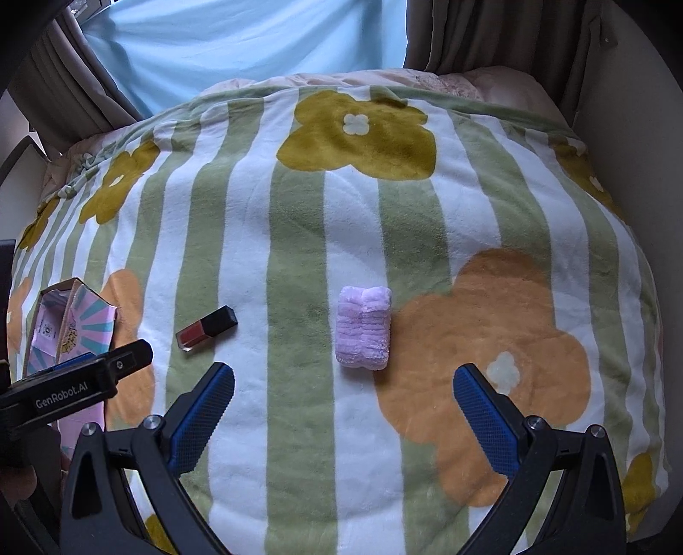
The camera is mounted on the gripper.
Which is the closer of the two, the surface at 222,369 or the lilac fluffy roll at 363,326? The surface at 222,369.
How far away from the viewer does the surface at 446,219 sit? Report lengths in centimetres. 27 cm.
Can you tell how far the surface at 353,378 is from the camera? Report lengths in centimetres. 26 cm.
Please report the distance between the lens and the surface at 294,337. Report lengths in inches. 11 in.
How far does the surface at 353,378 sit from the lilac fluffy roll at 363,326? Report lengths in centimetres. 6 cm.
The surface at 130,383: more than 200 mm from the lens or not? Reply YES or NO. YES.
